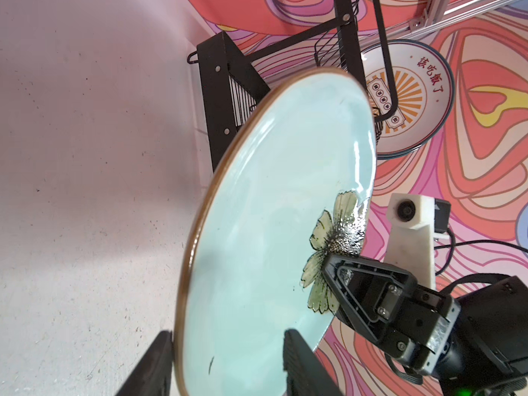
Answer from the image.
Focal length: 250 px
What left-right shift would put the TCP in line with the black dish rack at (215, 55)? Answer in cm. left 1.9 centimetres
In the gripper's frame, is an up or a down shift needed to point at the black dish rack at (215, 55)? up
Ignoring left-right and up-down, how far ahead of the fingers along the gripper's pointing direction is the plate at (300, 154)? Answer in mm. 66 millimetres
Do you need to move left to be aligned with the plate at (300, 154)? nope
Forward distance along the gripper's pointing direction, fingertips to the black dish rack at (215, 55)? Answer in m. 0.387 metres
